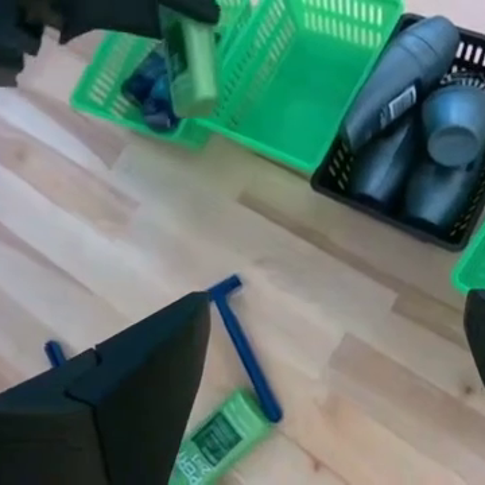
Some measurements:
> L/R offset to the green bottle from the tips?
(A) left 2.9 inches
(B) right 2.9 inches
(A) left 2.9 inches
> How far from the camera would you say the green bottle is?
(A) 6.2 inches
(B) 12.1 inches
(B) 12.1 inches
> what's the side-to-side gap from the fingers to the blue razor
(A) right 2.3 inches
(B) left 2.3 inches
(B) left 2.3 inches
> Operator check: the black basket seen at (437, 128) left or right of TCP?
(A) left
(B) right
(B) right
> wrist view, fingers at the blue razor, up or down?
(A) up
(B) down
(B) down
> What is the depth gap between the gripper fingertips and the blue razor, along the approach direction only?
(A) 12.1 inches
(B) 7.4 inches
(B) 7.4 inches
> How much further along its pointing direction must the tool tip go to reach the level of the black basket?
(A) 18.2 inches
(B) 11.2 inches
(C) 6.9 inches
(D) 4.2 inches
(C) 6.9 inches
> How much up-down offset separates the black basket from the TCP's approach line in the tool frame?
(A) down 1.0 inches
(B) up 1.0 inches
(B) up 1.0 inches
